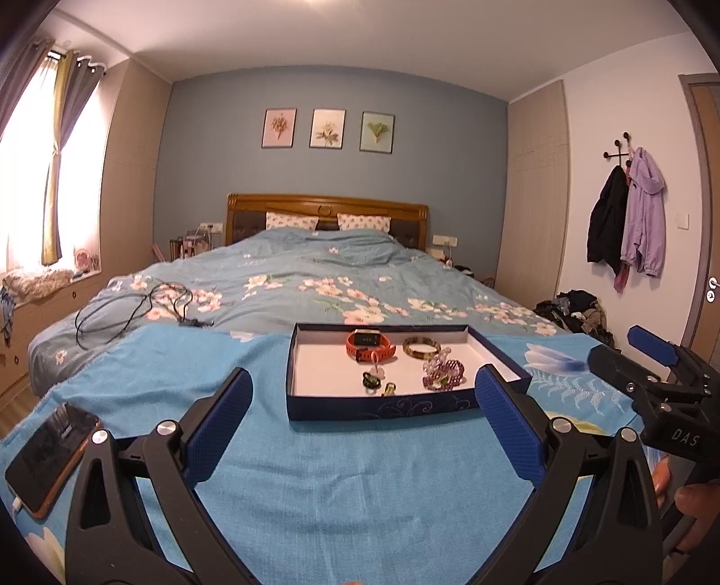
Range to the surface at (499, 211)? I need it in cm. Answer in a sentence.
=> From the viewpoint of this photo, the surface at (499, 211) is 252.5 cm away.
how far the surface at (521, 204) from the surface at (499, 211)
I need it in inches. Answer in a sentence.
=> distance from the surface at (521, 204) to the surface at (499, 211) is roughly 12.0 in
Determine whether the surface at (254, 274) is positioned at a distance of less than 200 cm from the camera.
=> Yes
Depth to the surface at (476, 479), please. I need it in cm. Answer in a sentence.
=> Along the camera's viewing axis, the surface at (476, 479) is 18.4 cm out.
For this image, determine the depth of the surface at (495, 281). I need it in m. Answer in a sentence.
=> From where the picture was taken, the surface at (495, 281) is about 2.704 m away.
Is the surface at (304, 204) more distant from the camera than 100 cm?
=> Yes
